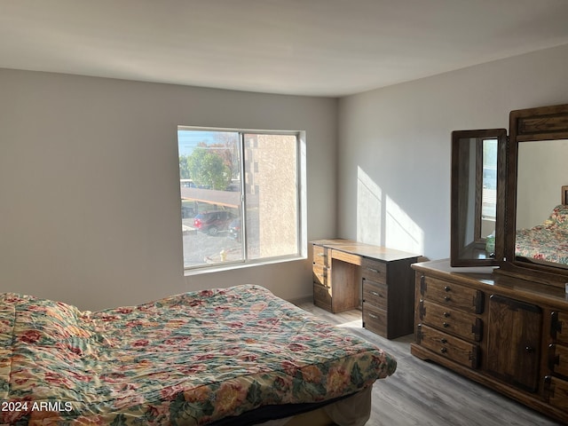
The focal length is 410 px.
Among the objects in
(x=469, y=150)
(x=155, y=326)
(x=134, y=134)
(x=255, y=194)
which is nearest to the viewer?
(x=155, y=326)

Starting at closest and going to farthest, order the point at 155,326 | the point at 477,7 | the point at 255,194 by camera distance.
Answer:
1. the point at 477,7
2. the point at 155,326
3. the point at 255,194

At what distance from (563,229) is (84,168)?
12.8 ft

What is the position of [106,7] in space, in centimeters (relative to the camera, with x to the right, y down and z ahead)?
(-91, -105, 208)

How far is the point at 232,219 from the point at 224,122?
109cm

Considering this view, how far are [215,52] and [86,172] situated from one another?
1716 mm

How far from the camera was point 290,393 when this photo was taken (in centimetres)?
199

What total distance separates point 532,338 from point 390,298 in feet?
4.49

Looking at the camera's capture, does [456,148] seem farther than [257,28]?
Yes

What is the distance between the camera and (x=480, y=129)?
135 inches

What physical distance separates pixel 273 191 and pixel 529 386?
3165 millimetres

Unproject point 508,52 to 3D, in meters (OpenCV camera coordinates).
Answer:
(1.72, -1.23, 3.10)

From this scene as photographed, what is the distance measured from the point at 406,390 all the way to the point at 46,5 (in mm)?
3283

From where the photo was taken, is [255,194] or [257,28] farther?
[255,194]

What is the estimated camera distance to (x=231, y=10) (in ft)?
6.97

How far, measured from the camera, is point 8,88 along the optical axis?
3.37 metres

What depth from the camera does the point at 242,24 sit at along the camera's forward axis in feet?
7.68

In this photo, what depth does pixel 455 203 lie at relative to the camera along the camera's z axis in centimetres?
332

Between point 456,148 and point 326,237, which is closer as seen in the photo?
point 456,148

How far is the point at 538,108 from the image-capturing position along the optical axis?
9.50 feet

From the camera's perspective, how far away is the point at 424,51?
2.97 m

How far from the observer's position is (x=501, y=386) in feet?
9.20

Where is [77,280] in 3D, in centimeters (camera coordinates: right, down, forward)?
(-190, 62, 372)
